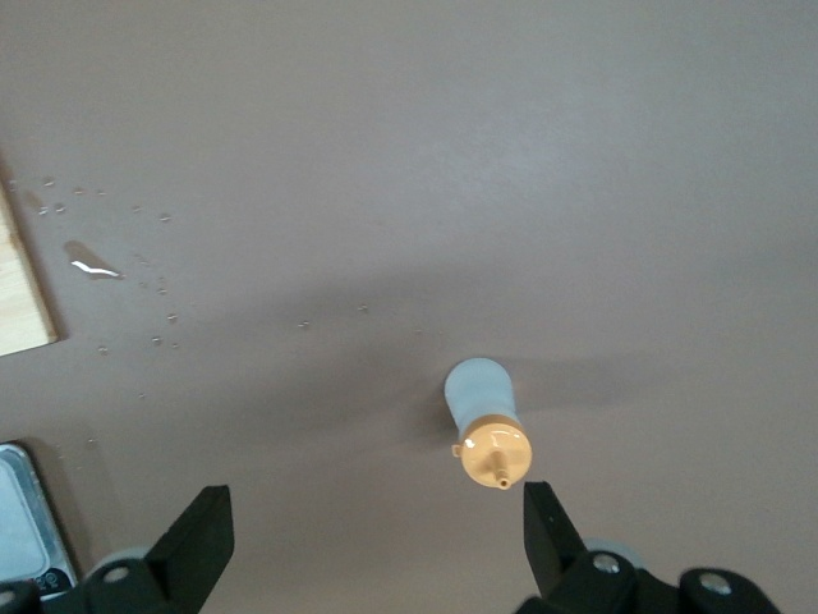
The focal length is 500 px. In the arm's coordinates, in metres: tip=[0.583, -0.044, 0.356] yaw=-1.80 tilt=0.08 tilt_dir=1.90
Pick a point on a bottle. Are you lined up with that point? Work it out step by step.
Bottle: at (487, 429)
Going straight down, the gripper lands at: (421, 312)
Error right in the picture ≈ 0.056 m
Error up in the picture ≈ -0.064 m
Picture right, in the arm's axes = (cos(yaw), sin(yaw)) = (cos(-1.80), sin(-1.80)) = (-0.227, -0.974)
Picture up, in the arm's axes = (-sin(yaw), cos(yaw)) = (0.974, -0.227)
Move = error right × picture right + error up × picture up = 0.056 × (-0.227, -0.974) + (-0.064) × (0.974, -0.227) = (-0.075, -0.040) m
New position = tip + move = (0.583, -0.044) + (-0.075, -0.040) = (0.508, -0.084) m
Distance to move = √((-0.075)² + (-0.040)²) = 0.085 m
Lined up (within 0.02 m)? 0.085 ≥ 0.02, so no
